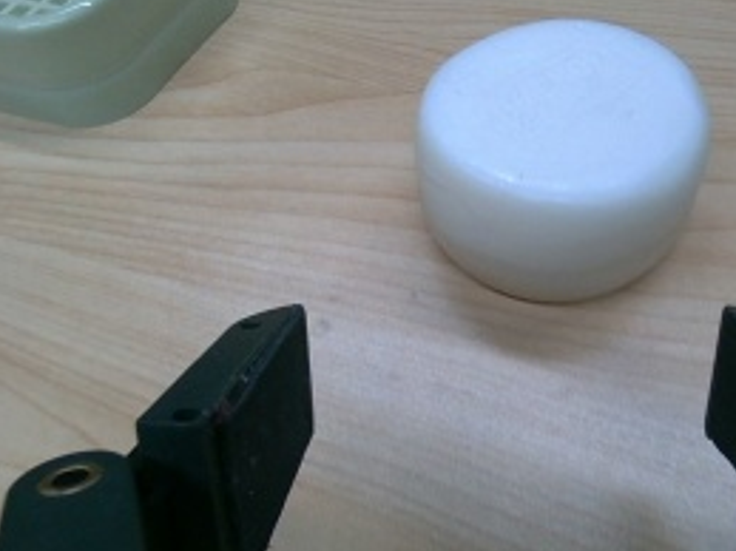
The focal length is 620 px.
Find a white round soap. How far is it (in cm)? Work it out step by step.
Location: (564, 154)
Endpoints: (419, 161), (703, 161)
Size in pixels = 703 - 419 = 284 px
True size ≈ 5.9 cm
Distance = focal length × true size / size in pixels = 620 × 5.9 / 284 = 12.9 cm
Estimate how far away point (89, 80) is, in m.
0.18
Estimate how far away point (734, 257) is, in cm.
15.2
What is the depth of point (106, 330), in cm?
15.2
